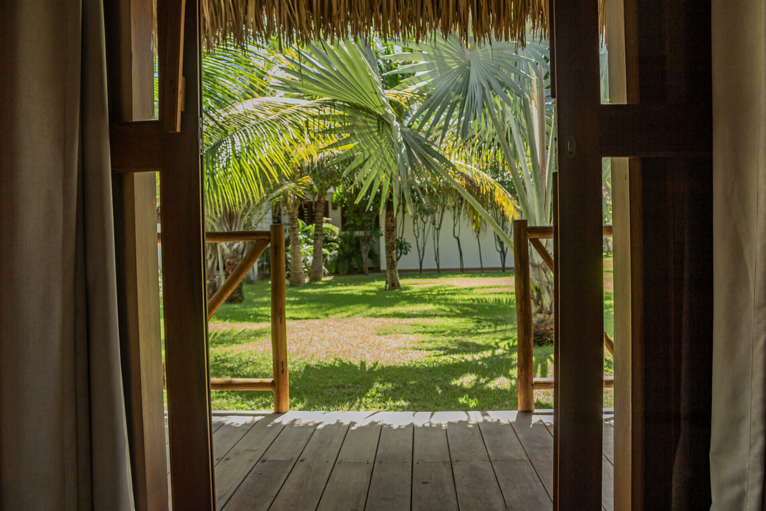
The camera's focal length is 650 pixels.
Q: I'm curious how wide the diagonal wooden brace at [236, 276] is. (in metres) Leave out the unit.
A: 0.07
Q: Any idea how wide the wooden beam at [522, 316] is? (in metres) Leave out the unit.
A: 0.08
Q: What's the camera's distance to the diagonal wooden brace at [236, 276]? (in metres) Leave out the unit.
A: 3.52
